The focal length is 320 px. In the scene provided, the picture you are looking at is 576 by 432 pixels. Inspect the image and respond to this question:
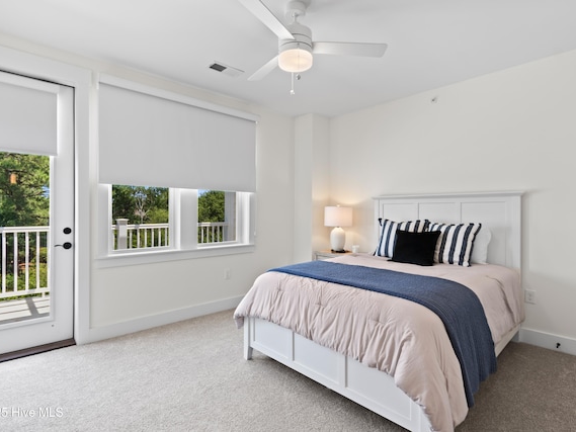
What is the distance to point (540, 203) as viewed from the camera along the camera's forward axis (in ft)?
9.08

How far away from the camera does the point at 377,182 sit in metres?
4.00

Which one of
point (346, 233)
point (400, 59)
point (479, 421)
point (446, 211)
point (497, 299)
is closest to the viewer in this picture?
point (479, 421)

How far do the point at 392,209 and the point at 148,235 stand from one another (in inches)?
107

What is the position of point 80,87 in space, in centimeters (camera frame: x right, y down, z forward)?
(-178, -110, 279)

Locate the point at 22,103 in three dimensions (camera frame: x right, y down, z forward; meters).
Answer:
(-2.09, -0.89, 2.58)

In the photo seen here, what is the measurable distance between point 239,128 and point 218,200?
0.89m

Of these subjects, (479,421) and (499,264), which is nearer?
(479,421)

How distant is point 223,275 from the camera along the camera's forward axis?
12.4ft

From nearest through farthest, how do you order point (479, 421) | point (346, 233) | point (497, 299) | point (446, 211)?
point (479, 421) < point (497, 299) < point (446, 211) < point (346, 233)

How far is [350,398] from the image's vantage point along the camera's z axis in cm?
185

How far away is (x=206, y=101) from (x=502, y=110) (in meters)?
2.97

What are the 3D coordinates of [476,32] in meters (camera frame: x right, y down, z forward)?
(1.39, -1.36, 2.35)

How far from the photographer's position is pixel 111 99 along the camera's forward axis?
2919 millimetres

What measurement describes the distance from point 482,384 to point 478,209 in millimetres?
1615

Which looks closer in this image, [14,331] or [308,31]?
[308,31]

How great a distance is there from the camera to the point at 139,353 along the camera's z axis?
104 inches

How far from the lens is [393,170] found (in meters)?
3.83

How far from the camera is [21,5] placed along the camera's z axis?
214 cm

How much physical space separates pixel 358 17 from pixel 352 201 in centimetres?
241

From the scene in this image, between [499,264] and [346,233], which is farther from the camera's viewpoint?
[346,233]

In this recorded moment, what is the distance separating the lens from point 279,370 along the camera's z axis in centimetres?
236

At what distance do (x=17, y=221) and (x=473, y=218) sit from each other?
4054 mm
